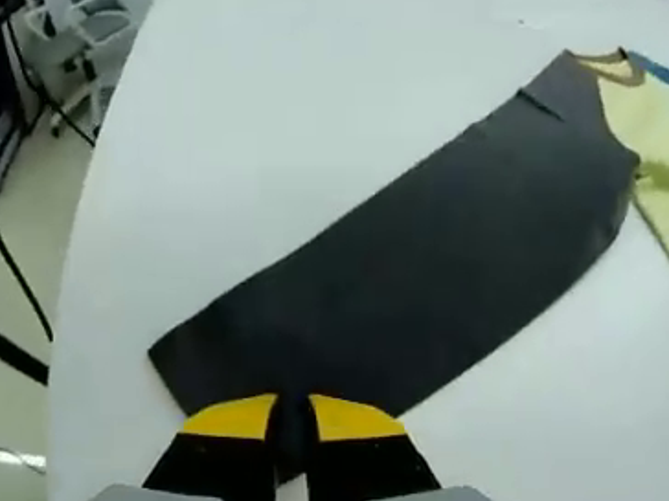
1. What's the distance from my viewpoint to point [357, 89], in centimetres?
29.8cm from the camera.
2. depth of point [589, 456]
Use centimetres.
Roughly 13.4cm.
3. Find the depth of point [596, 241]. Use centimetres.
It's about 19.6cm away.
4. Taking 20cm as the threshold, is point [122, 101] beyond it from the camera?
Yes.
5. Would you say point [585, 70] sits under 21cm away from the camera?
No.
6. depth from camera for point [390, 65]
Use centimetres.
It's about 32.1cm away.
